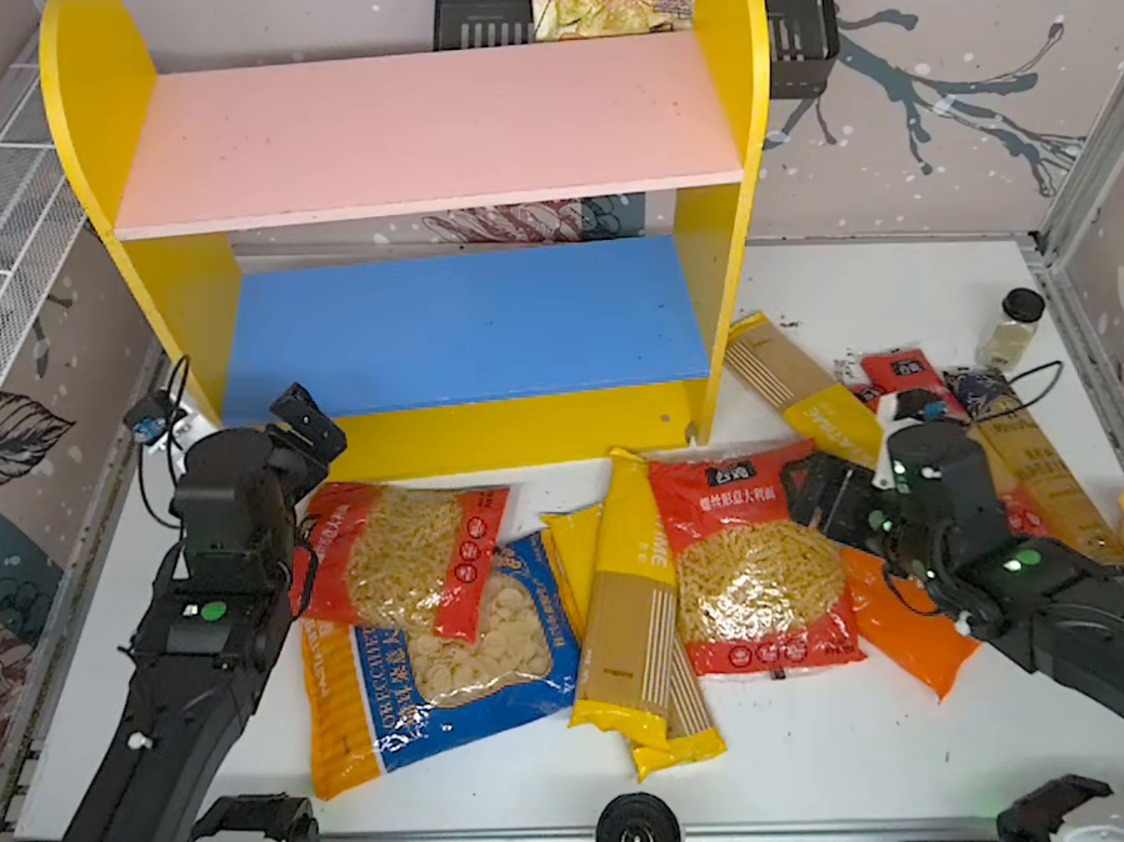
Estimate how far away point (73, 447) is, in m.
1.005
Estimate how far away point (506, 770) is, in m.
0.819
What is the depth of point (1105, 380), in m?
1.150
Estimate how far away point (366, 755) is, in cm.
79.1
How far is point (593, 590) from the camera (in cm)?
88.8
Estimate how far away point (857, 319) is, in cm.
114.9
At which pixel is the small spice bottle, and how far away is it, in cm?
(1009, 335), 104.9 cm
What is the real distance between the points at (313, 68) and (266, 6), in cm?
23.8
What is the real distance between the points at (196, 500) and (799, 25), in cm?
74.4
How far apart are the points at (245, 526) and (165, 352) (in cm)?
26.4
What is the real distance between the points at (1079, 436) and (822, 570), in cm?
39.3
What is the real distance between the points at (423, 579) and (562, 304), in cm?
31.4
